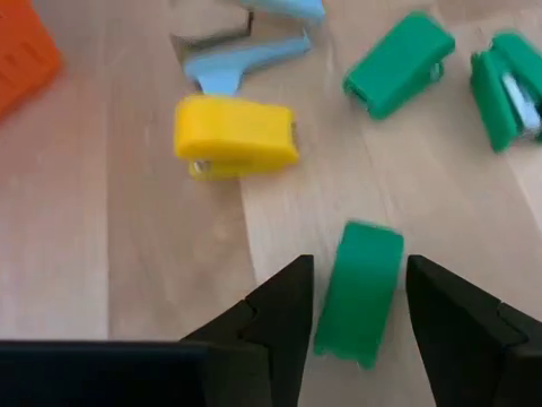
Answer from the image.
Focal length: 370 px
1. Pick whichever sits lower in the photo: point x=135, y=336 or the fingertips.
Point x=135, y=336
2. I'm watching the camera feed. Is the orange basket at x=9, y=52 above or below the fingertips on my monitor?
Above
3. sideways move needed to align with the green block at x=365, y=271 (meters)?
Right by 0.001 meters
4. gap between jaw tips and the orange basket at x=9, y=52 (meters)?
Approx. 0.143 meters
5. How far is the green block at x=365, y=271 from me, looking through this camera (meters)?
Approx. 0.103 meters
